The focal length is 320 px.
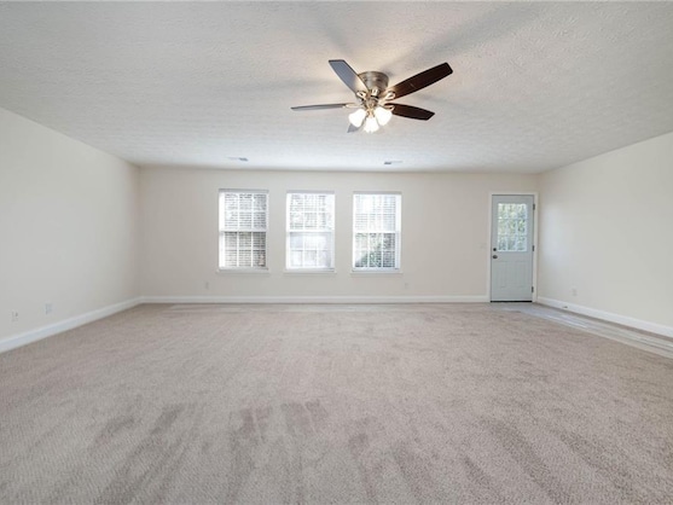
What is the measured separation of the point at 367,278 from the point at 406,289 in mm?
770

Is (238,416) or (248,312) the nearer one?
(238,416)

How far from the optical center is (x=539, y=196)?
620 cm

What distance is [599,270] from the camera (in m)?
4.90

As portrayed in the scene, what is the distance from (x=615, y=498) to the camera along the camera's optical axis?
146 centimetres

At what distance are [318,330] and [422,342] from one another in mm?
1279

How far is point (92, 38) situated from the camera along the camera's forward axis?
6.67 ft

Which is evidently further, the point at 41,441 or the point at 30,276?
the point at 30,276

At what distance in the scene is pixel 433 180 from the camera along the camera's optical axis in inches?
241

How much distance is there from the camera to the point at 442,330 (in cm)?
418

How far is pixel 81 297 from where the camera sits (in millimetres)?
4248

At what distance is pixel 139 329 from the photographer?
4030 mm

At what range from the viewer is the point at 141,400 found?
2213 millimetres

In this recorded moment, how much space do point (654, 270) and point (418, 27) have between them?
4416 millimetres

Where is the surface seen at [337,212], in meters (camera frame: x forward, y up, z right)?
(5.95, 0.75, 0.01)

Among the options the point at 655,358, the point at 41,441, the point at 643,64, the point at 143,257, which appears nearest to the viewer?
the point at 41,441

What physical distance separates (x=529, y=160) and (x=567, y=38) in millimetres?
3401

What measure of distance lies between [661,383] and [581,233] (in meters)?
3.17

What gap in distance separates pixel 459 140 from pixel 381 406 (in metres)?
3.37

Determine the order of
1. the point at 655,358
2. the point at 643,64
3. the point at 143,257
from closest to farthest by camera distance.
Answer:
the point at 643,64, the point at 655,358, the point at 143,257

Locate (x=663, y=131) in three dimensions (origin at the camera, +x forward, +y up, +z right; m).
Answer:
(3.84, 1.41, 3.80)

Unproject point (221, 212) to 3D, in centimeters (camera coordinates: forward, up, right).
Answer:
(581, 74, -212)

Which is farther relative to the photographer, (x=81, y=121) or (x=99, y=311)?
(x=99, y=311)
